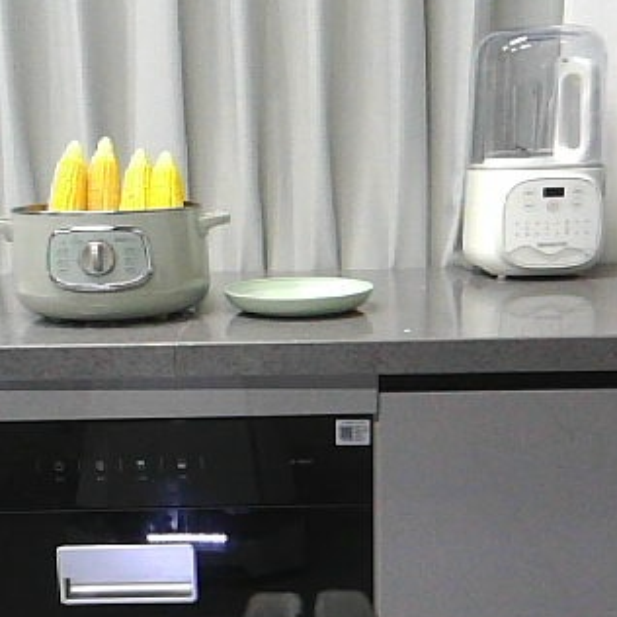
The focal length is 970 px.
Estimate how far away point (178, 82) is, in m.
1.581
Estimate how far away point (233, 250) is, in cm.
167.4
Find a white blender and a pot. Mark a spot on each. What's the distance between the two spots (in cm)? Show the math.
White blender: pixel (534, 161), depth ≈ 146.1 cm
Pot: pixel (104, 266), depth ≈ 112.1 cm
Gap in the image plane ≈ 61.2 cm
Depth gap = 146.1 - 112.1 = 34.0 cm
Distance = √(gap in the image plane² + depth gap²) = √(61.2² + 34.0²) = 70.0 cm
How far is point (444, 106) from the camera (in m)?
1.611
